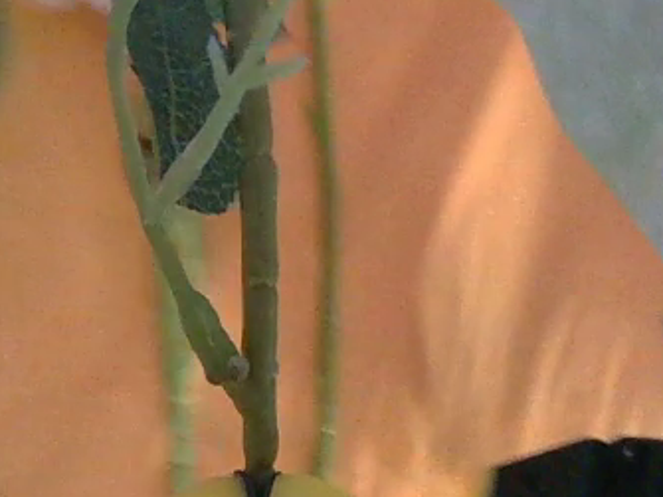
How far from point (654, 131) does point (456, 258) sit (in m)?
0.184

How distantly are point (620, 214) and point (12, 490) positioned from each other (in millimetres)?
331

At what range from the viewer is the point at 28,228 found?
222 mm

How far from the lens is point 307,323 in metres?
0.286

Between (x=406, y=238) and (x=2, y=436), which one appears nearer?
(x=2, y=436)

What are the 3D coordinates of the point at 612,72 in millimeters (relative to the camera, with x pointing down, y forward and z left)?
(-95, 432, -150)

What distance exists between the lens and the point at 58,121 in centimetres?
23.0

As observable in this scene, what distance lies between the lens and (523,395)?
0.361 meters

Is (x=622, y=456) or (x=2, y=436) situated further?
(x=622, y=456)

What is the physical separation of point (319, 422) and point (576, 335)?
16.3 centimetres

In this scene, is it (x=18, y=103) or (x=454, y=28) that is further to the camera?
(x=454, y=28)

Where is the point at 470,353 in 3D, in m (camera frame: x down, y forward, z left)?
(0.045, 0.341, -0.058)

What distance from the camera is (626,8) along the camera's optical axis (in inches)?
17.58

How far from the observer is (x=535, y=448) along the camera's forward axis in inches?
14.30

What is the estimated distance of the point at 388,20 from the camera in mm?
325

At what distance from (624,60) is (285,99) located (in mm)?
239

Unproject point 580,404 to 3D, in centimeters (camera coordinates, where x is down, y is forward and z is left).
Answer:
(7.5, 38.7, -11.8)

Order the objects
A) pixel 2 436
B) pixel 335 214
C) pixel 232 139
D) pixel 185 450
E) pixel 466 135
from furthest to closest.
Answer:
pixel 466 135, pixel 335 214, pixel 185 450, pixel 2 436, pixel 232 139

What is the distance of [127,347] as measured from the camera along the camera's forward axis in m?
0.240

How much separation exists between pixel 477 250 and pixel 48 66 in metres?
0.201

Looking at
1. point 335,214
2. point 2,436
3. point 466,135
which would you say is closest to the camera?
point 2,436

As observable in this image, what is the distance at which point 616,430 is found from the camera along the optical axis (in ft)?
1.328
